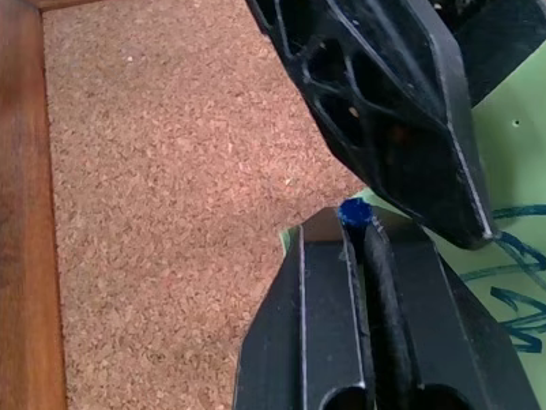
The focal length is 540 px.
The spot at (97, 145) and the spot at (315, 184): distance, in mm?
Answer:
roughly 81 millimeters
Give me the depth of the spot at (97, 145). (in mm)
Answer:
200 millimeters or so.
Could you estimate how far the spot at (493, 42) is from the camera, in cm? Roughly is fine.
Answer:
Looks like 11 centimeters.
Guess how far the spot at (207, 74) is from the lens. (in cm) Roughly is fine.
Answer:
I'd say 22 centimeters.
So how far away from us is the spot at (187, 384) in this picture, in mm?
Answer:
159 millimeters from the camera.
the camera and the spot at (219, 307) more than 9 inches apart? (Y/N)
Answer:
N.
